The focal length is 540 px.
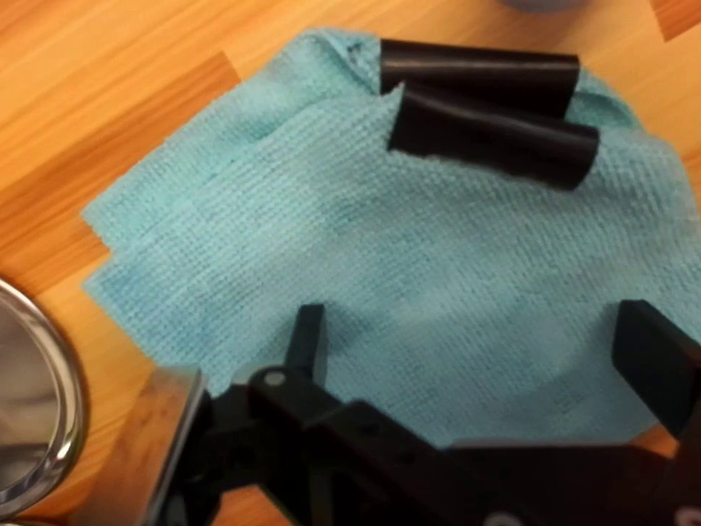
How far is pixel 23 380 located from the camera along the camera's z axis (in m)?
0.185

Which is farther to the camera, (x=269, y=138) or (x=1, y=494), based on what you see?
(x=1, y=494)

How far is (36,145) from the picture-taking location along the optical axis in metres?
0.167

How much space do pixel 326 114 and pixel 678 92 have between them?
106 millimetres

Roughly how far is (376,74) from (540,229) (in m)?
0.064

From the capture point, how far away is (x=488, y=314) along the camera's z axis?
162 mm

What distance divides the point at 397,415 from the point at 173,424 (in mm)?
92

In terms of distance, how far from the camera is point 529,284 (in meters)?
0.160

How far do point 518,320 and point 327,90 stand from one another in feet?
0.290

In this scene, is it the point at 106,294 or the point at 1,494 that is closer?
the point at 106,294

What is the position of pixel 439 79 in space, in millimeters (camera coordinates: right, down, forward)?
(24, -48, 140)

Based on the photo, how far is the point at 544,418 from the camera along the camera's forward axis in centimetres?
17.3

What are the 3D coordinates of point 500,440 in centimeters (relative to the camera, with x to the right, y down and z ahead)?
(5.0, 6.0, 17.7)

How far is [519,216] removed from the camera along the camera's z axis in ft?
0.506

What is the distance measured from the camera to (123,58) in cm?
15.9

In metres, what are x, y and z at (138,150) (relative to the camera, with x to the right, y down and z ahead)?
(-0.064, -0.034, 0.167)

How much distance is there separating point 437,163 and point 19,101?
0.123m

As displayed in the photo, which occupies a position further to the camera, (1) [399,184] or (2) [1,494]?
(2) [1,494]

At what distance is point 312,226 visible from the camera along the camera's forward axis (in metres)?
0.157

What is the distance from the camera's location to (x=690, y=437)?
0.085m
